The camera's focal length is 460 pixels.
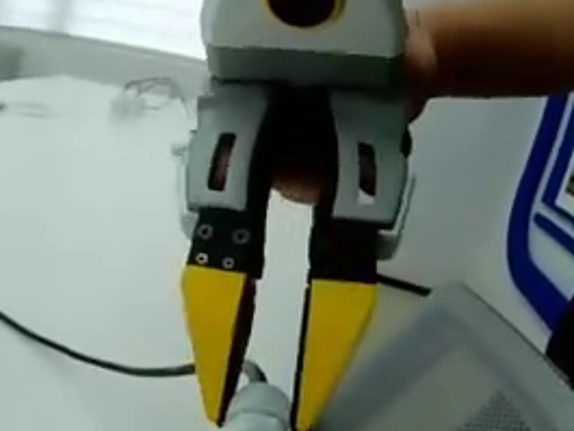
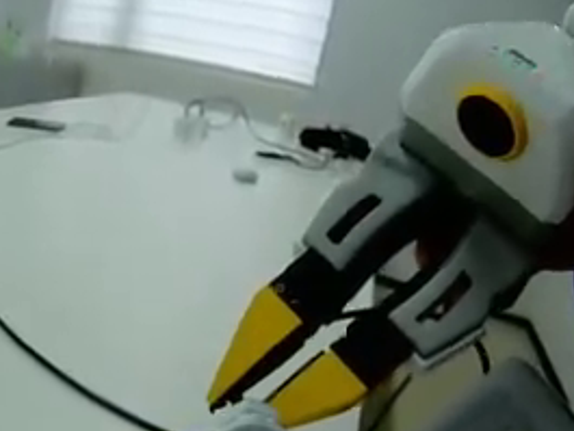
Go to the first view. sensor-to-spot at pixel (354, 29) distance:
153 mm.
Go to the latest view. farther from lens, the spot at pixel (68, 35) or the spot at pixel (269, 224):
The spot at pixel (68, 35).
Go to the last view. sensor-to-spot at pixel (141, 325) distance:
460 mm.
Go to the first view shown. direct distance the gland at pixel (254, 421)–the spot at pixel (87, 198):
635 mm.
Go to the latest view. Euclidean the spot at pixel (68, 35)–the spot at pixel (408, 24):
2120 mm.
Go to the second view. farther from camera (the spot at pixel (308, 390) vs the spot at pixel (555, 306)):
The spot at pixel (555, 306).
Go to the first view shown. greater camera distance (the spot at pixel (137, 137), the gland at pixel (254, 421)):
The spot at pixel (137, 137).
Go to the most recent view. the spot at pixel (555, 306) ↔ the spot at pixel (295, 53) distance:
1974 mm.
